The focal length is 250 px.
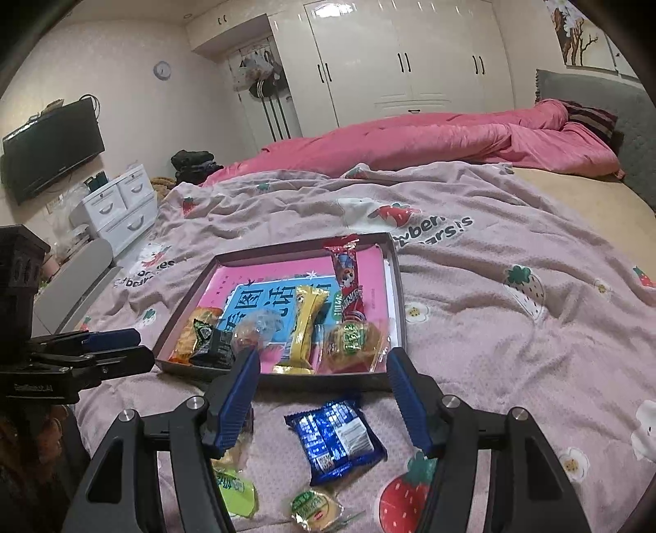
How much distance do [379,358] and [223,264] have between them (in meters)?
0.33

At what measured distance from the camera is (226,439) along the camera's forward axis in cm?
6.7

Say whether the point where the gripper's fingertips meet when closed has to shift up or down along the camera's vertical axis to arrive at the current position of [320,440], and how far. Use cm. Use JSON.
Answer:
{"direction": "down", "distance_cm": 7.9}

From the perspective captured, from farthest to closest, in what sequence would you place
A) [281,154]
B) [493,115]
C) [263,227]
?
[493,115] > [281,154] > [263,227]

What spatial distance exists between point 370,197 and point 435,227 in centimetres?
18.0

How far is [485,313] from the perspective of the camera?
23.6 centimetres

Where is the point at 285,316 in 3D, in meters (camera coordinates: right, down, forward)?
(-0.049, 0.037, 0.305)

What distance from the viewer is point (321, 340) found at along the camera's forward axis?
26.2 cm

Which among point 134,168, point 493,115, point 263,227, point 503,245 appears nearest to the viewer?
point 503,245

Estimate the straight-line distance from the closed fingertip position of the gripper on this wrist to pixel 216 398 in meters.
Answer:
0.07

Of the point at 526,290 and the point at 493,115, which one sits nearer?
the point at 526,290

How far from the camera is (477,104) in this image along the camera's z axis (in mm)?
1707

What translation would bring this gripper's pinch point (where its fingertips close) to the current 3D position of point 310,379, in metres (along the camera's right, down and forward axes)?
(-0.013, 0.043, 0.077)

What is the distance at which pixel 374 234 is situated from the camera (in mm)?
358

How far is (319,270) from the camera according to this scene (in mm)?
365

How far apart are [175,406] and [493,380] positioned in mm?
326

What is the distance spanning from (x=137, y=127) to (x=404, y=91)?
2.46 metres

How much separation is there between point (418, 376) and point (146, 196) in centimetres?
181.0

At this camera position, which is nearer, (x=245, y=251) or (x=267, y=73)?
(x=245, y=251)

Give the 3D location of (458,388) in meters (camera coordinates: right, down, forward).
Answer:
(0.107, 0.081, 0.170)

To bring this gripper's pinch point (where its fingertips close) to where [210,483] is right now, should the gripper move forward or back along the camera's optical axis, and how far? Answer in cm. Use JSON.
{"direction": "back", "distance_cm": 8.6}

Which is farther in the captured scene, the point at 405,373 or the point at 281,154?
the point at 281,154

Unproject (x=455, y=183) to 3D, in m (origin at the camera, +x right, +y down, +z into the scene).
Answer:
(0.276, -0.220, 0.451)

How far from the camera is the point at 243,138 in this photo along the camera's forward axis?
2921 millimetres

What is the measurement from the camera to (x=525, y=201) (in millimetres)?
347

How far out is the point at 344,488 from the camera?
0.476ft

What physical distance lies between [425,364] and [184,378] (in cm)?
26.9
